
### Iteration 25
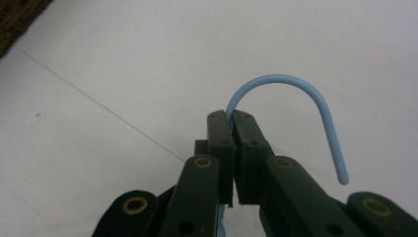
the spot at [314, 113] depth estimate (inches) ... 6
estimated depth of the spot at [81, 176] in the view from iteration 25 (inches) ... 6

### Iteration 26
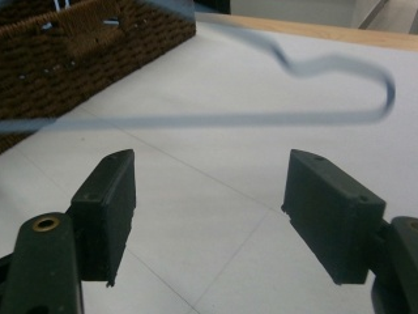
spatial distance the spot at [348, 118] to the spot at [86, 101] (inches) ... 12

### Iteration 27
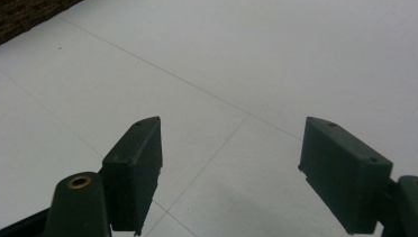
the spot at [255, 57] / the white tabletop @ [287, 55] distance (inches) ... 1
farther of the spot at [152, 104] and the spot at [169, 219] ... spot at [152, 104]
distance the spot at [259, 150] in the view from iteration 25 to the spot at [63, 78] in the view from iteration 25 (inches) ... 7
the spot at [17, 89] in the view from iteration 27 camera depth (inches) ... 9
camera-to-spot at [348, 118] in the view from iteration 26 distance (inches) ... 11
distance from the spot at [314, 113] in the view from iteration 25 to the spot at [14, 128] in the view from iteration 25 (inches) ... 10
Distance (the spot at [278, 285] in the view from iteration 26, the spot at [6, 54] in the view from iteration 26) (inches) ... 13
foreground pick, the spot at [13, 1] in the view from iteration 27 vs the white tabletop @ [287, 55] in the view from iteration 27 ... white tabletop @ [287, 55] in the view from iteration 27
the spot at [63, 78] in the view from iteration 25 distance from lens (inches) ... 7
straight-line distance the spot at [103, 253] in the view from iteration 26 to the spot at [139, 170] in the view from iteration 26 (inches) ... 8
